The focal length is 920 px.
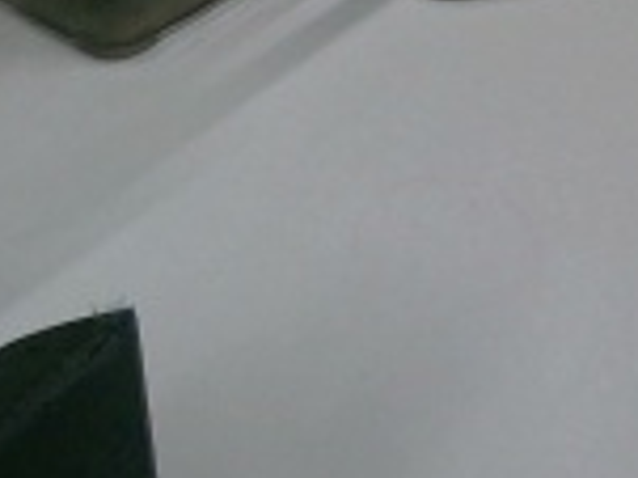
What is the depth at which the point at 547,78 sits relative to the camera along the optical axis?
23.3 cm

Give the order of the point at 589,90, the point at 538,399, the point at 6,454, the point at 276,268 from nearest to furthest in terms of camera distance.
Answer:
the point at 6,454 < the point at 538,399 < the point at 276,268 < the point at 589,90

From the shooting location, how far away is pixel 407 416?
0.541 feet

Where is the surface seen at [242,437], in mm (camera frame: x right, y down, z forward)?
(-12, 34, 164)

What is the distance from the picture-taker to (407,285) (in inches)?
7.33

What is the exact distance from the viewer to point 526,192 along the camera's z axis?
0.204 metres

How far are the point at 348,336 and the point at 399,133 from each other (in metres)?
0.060

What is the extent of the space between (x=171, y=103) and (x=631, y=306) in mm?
115

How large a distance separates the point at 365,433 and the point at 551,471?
0.110ft

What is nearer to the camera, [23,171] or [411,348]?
[411,348]

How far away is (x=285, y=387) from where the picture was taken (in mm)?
171

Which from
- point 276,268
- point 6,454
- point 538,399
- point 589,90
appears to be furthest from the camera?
point 589,90

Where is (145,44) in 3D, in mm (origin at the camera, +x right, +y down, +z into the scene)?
(-40, -47, 239)

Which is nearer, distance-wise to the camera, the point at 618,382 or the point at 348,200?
the point at 618,382

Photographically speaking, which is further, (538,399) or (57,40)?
(57,40)

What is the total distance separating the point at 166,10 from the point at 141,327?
9.2 cm

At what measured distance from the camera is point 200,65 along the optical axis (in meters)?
0.235

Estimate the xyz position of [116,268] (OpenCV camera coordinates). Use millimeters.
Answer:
(-38, 6, 190)

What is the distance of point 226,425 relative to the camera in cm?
16.5

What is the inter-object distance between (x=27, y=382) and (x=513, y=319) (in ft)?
0.392

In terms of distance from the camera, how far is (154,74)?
232 millimetres

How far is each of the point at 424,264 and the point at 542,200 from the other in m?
0.034

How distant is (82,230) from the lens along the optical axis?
197 millimetres
